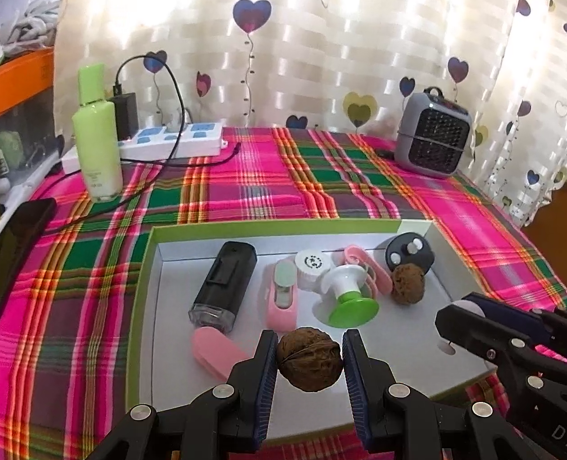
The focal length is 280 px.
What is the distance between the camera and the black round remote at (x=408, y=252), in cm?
21 cm
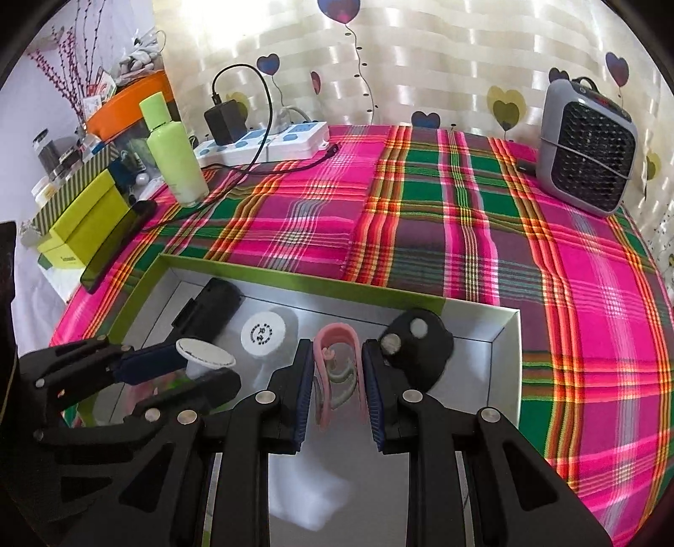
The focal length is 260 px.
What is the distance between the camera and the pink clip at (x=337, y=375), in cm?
12 cm
